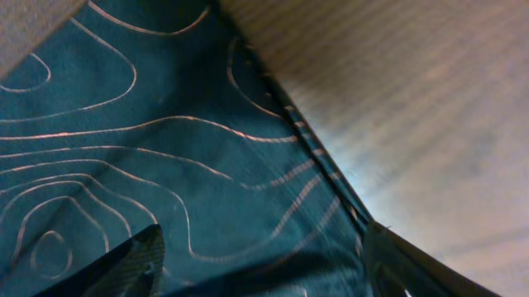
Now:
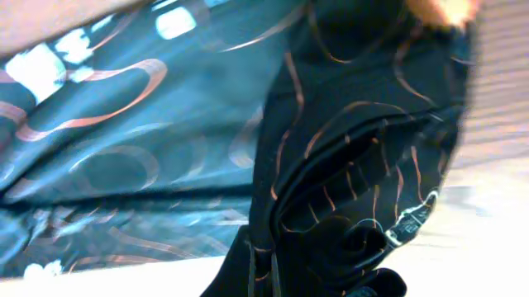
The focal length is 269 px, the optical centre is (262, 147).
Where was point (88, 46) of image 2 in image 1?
out of view
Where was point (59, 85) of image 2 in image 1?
out of view
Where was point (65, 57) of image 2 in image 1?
out of view
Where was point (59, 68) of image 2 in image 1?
out of view
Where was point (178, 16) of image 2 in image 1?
out of view
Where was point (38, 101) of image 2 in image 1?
out of view
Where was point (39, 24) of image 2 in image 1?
out of view
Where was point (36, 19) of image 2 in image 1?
out of view
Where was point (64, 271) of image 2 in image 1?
out of view
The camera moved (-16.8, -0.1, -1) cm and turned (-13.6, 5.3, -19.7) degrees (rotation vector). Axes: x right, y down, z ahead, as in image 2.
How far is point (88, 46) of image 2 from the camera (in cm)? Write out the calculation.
Match in image 1: out of view, so can't triangulate
Estimated depth ≈ 14.0 cm
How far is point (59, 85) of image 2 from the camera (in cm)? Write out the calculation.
Match in image 1: out of view, so can't triangulate
Estimated depth ≈ 15.3 cm
